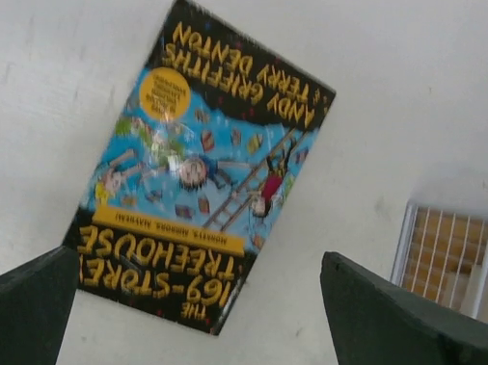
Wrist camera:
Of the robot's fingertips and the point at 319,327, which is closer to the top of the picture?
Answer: The robot's fingertips are closer to the top edge than the point at 319,327.
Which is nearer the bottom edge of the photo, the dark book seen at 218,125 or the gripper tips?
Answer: The gripper tips are closer to the bottom edge than the dark book seen at 218,125.
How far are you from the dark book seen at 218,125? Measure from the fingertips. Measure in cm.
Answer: Close to 15 centimetres.
